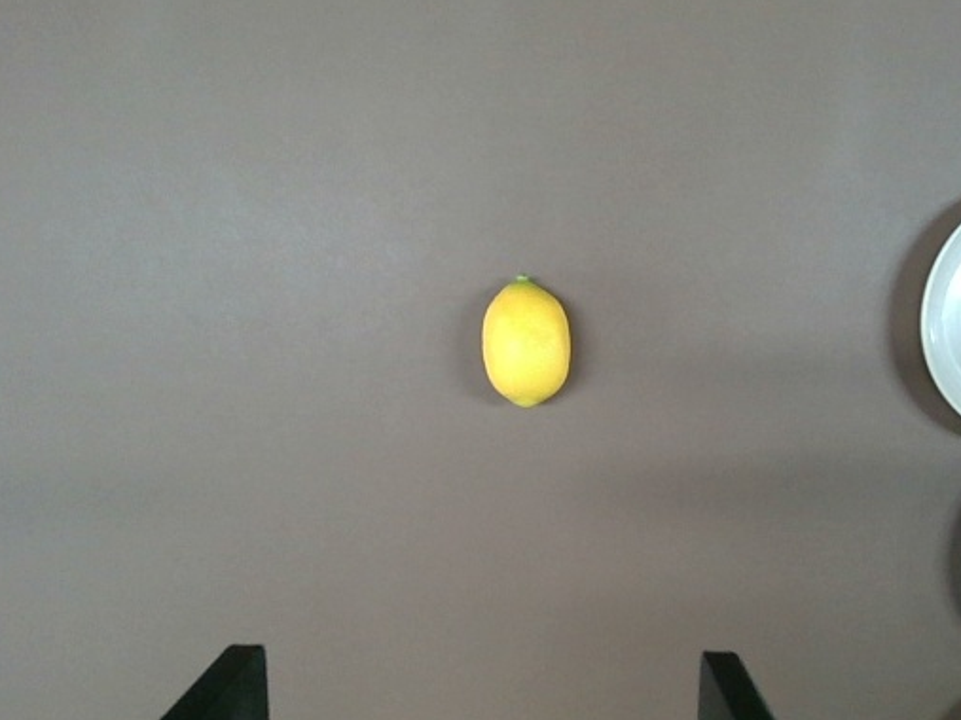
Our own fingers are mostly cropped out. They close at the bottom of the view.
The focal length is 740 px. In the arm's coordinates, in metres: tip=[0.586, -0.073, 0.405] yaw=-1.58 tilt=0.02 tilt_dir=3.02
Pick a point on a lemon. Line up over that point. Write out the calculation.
Lemon: at (527, 336)
Going straight down, the gripper lands at: (519, 432)
Error right in the image ≈ 0.008 m
Error up in the image ≈ 0.075 m
Image right, in the arm's axes = (cos(yaw), sin(yaw)) = (cos(-1.58), sin(-1.58)) = (-0.009, -1.000)
Image up, in the arm's axes = (-sin(yaw), cos(yaw)) = (1.000, -0.009)
Move = error right * image right + error up * image up = 0.008 * (-0.009, -1.000) + 0.075 * (1.000, -0.009) = (0.075, -0.009) m
Goal = tip + move = (0.586, -0.073) + (0.075, -0.009) = (0.661, -0.082) m
Distance to move = sqrt(0.075^2 + (-0.009)^2) = 0.076 m
Lined up to begin with (within 0.02 m)? 0.076 >= 0.02, so no
